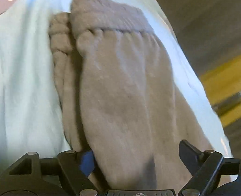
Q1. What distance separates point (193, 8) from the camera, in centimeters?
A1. Approximately 98.7 centimeters

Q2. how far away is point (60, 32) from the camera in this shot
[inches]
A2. Approximately 6.4 inches

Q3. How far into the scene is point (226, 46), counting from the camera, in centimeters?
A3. Approximately 91.9 centimeters

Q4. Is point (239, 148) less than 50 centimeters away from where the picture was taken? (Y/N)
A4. N

